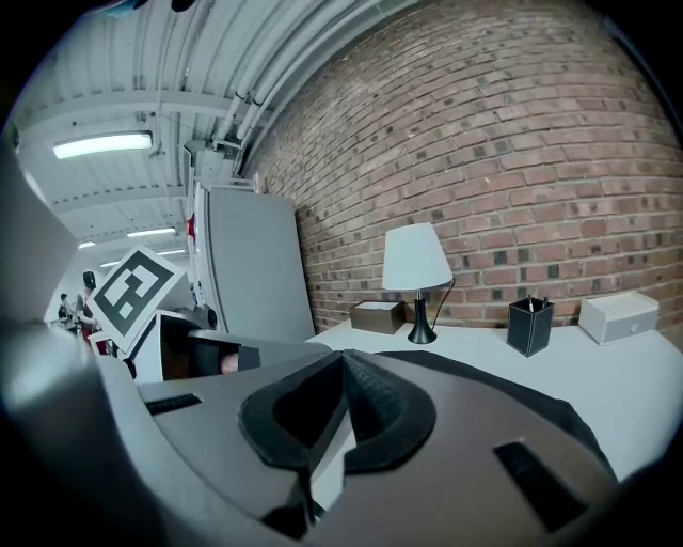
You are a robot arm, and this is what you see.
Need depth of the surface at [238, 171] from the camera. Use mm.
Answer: About 1893 millimetres from the camera.
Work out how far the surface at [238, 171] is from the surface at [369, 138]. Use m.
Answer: Straight line: 2.248 metres.
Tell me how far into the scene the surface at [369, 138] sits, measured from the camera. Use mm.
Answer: Its depth is about 613 millimetres.
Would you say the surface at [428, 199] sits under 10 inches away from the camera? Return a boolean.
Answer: False
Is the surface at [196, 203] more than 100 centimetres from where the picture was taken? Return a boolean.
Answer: False
